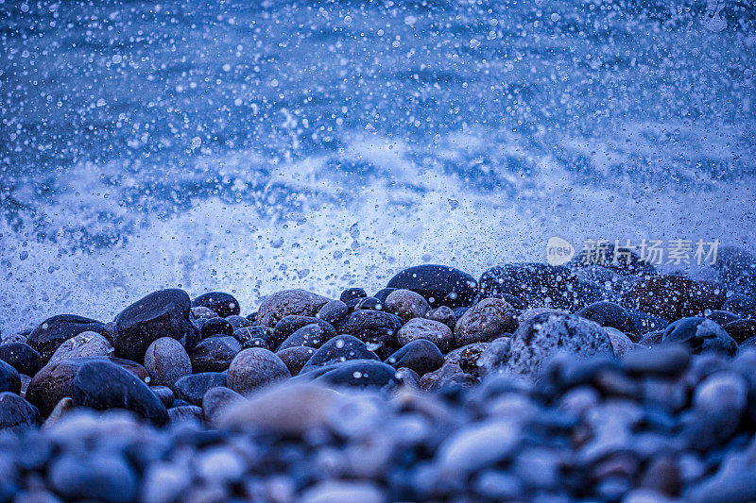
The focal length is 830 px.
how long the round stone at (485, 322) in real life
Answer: 11.8 cm
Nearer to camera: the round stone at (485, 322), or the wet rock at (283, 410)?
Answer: the wet rock
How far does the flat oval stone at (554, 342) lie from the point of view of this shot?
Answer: 113.3 cm
